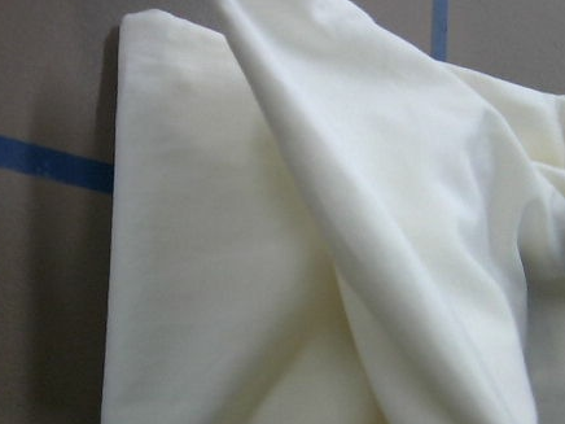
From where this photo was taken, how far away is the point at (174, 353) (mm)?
189 mm
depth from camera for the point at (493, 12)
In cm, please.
32.1 cm
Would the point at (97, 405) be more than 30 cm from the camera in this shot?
no
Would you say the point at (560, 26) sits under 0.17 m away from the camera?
no
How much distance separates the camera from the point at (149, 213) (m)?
0.193 m
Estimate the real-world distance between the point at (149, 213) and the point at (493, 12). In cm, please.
22.4 cm
